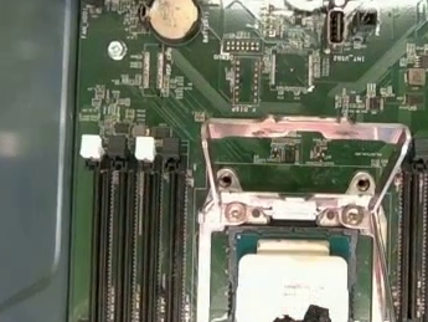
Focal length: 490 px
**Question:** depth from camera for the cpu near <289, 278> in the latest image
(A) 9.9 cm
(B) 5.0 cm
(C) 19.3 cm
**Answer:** C

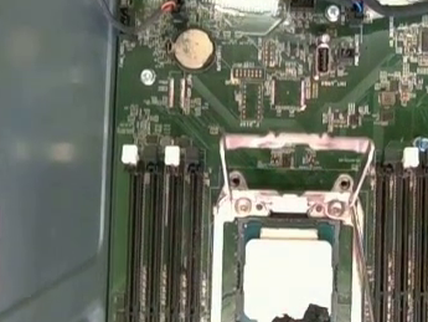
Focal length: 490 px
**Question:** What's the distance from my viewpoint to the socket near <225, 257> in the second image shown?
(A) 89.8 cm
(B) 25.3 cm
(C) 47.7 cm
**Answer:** B

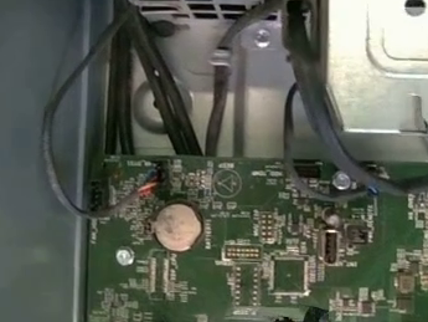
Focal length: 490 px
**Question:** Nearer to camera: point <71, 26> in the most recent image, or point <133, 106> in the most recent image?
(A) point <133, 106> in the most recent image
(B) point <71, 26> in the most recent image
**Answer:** B

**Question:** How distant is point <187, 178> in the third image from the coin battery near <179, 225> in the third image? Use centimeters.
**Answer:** 2.1 cm

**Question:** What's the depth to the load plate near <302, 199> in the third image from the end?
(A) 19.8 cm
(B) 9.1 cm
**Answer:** A

